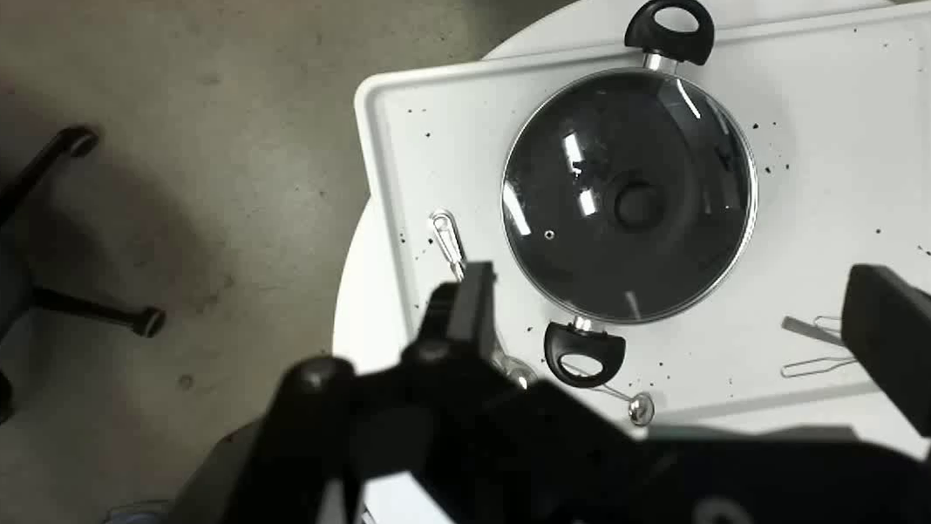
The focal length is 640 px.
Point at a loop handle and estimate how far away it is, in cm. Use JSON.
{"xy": [588, 343], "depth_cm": 65.9}
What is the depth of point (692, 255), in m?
0.613
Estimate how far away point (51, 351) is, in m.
1.564
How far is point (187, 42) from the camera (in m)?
1.457
